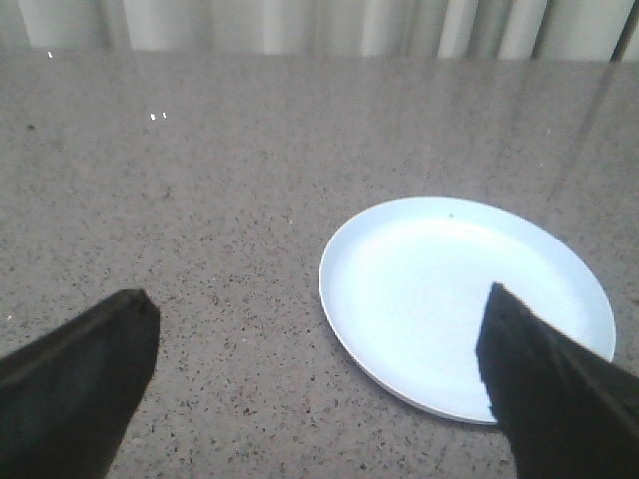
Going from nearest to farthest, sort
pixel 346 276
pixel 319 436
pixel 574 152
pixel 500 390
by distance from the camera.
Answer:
pixel 500 390, pixel 319 436, pixel 346 276, pixel 574 152

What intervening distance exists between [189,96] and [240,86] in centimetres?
6.1

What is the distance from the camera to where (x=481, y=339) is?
0.341ft

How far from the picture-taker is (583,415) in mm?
72

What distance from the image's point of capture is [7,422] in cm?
6.3

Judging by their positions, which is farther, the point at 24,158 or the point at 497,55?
the point at 497,55

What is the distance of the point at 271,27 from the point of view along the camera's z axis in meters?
0.638

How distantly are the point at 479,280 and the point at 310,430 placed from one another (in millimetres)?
163

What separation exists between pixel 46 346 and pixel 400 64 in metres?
0.624

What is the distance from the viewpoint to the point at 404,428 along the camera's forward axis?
26.5 cm

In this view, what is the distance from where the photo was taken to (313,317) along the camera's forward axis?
31.9cm

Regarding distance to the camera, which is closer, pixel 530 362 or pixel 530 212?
pixel 530 362

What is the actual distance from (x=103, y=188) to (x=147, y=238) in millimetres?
79

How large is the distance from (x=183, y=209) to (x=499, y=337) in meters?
0.335

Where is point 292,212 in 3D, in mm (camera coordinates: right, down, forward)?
(-23, -4, 398)

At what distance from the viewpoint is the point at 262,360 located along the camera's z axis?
0.293 metres

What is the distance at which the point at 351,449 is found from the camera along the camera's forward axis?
256 millimetres

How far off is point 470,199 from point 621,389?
1.204ft

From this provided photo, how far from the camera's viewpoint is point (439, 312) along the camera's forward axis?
1.068ft

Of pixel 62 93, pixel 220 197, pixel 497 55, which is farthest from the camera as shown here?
pixel 497 55

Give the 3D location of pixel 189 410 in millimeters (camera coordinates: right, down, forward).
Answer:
(-71, 105, 268)

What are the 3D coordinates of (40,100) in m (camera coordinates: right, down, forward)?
(-0.296, -0.124, 0.523)

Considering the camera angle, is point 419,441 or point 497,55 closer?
point 419,441
